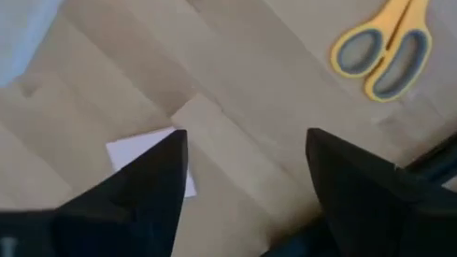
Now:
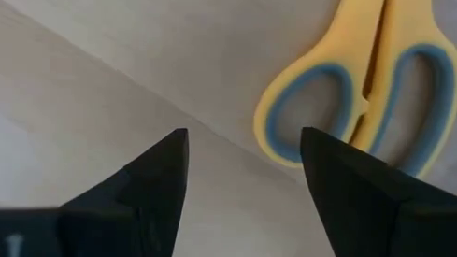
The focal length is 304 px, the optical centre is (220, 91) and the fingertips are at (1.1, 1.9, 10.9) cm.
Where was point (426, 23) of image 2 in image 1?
[421, 21]
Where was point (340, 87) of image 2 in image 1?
[376, 41]
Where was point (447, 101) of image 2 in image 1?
[421, 58]
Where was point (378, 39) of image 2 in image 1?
[399, 24]
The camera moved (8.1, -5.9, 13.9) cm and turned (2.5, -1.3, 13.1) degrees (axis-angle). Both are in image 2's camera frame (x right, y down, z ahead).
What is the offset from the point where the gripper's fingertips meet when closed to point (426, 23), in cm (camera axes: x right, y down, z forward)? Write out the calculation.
In image 1: (421, 21)
Lens distortion: small, but the point shifts too little to triangulate reliably
Estimated depth ~ 10.9 cm
Right of the camera = (x - centre x) * depth / focal length = (426 - 220) * 10.9 / 304 = 7.4 cm
Down from the camera = (y - centre y) * depth / focal length = (23 - 91) * 10.9 / 304 = -2.4 cm
From the fingertips = (right, down, depth) - fingertips = (7.4, -2.4, 10.9) - (1.1, 1.9, 10.9) = (6.3, -4.3, 0.0) cm
Would the fingertips close on that exact spot? no
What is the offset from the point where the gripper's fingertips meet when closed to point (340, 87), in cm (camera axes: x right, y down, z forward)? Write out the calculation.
In image 1: (376, 41)
Lens distortion: small
Without the rotation = (376, 41) rotated by (-2.5, 1.3, -13.1) degrees = (369, 19)
Shift in y = 19 - 87 = -68 px
Pixels from centre = 19 - 91 = -72 px
Depth = (focal length * move down - pixels from centre * move ahead) / shift = (304 * (-5.9) - (-72) * 13.9) / (-68) = (-1793.6 - (-1000.8)) / (-68) = -792.8 / (-68) = 11.7 cm
Right of the camera = (x - centre x) * depth / focal length = (340 - 220) * 11.7 / 304 = 4.6 cm
Down from the camera = (y - centre y) * depth / focal length = (87 - 91) * 11.7 / 304 = -0.2 cm
From the fingertips = (right, down, depth) - fingertips = (4.6, -0.2, 11.7) - (1.1, 1.9, 10.9) = (3.5, -2.1, 0.8) cm
Would the fingertips close on that exact spot? maybe
